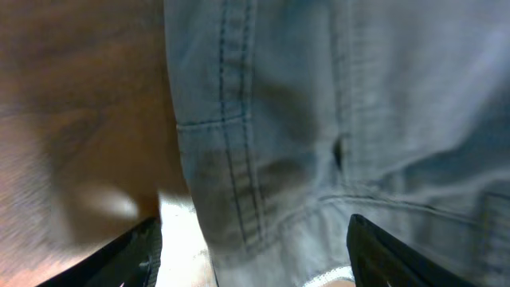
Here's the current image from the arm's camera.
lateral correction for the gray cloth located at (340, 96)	right
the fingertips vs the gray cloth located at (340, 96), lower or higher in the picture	lower
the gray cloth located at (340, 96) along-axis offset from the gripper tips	1.5 inches
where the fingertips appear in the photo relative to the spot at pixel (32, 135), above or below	below
